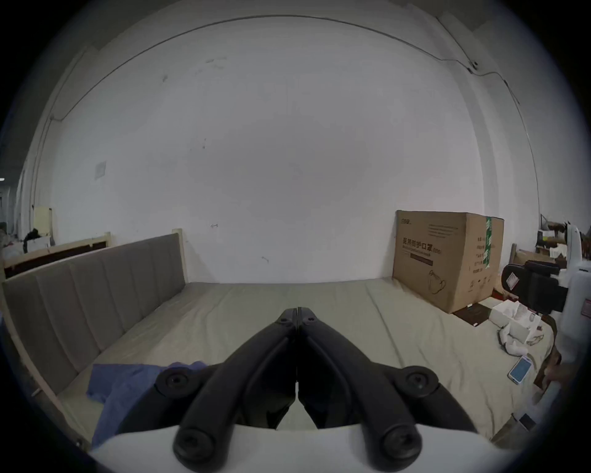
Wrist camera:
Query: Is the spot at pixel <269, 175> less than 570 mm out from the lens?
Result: No
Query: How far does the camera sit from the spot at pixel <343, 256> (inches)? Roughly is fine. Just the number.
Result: 45
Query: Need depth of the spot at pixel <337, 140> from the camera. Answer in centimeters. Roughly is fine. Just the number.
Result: 104
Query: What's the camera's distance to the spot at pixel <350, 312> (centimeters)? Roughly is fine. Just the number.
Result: 75
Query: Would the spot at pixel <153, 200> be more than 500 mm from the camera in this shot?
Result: Yes
